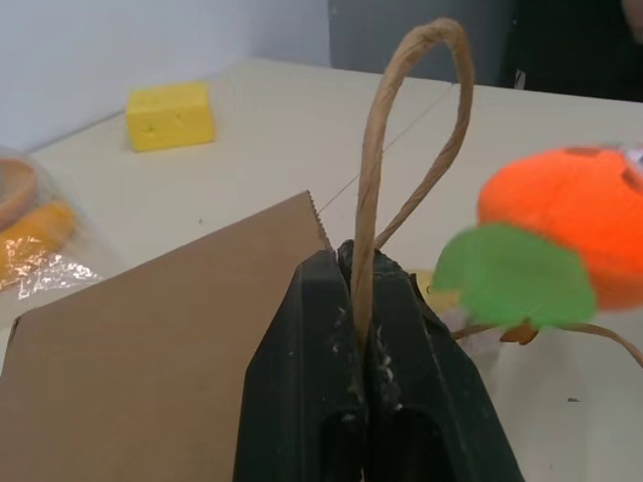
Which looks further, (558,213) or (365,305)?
(558,213)

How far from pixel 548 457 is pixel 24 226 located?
0.375m

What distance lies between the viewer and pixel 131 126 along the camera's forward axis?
20.59 inches

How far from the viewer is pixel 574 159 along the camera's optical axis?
20.4cm

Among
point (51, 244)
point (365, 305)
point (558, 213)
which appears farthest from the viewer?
point (51, 244)

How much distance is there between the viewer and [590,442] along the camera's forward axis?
0.237 meters

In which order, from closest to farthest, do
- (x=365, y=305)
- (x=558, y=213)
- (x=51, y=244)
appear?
(x=365, y=305)
(x=558, y=213)
(x=51, y=244)

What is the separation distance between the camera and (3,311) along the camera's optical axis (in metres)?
0.332

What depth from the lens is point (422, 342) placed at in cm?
6.5

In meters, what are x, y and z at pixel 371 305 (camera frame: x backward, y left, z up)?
(-0.069, -0.007, -0.009)

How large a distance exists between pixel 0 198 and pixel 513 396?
0.380m

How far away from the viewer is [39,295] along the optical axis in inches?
13.53

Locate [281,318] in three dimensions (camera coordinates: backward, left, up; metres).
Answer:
(-0.071, 0.006, -0.011)

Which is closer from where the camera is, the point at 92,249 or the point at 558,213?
the point at 558,213

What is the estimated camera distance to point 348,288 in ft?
0.241

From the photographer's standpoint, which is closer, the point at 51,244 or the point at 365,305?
the point at 365,305

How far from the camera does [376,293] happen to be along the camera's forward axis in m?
0.073

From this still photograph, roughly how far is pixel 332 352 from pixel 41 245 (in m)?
0.368

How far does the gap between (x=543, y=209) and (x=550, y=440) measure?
0.400 feet

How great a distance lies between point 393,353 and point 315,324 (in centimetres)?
1.1

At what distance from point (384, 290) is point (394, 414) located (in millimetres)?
20

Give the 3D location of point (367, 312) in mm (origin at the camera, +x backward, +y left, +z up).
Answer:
(-68, -6, -10)

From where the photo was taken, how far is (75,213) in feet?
1.452
